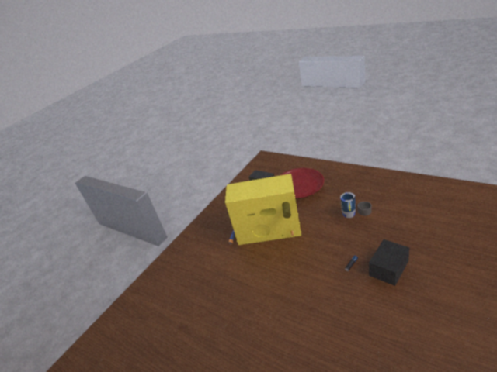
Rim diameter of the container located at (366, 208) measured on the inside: 32 mm
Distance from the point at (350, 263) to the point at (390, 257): 90 mm
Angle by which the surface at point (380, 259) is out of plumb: 90°
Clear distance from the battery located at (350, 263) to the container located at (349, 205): 138 mm
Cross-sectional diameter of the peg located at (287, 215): 19 mm
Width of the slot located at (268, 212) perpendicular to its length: 22 mm
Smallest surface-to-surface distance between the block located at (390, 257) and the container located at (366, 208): 132 mm
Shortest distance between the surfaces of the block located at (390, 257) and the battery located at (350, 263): 41 mm
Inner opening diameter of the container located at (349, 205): 29 mm
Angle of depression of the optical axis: 35°
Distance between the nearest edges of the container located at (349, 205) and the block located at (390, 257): 139 mm
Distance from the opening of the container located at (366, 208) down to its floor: 15 mm
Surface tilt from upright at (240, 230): 0°
